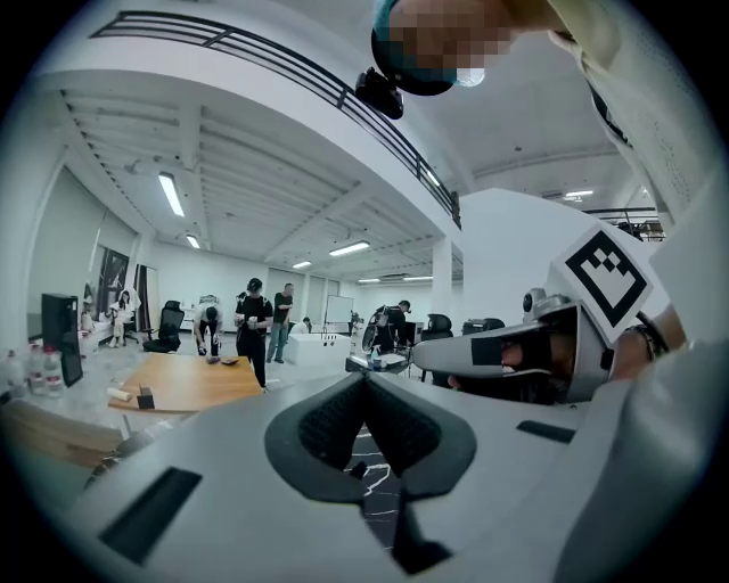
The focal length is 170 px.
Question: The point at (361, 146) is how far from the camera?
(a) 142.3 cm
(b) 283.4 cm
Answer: a

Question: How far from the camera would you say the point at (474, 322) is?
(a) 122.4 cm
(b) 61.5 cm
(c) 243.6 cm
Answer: c

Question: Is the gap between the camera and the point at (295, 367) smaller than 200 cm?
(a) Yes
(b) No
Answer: b

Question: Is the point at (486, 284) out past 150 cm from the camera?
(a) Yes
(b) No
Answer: a

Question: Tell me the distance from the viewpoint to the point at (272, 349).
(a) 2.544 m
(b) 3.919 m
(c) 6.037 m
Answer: b

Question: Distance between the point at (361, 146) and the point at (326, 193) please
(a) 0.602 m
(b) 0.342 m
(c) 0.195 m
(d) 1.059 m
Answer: d

